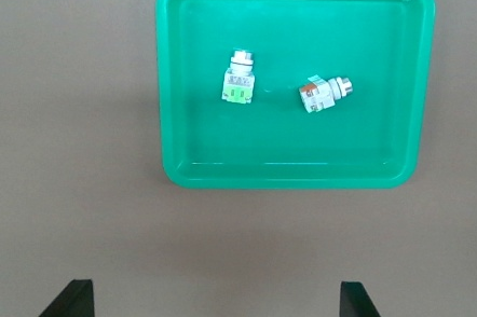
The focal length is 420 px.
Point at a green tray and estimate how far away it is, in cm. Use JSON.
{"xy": [363, 30], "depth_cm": 52.7}
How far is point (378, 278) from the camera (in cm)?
62.2
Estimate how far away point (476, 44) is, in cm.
53.7
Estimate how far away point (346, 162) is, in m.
0.572
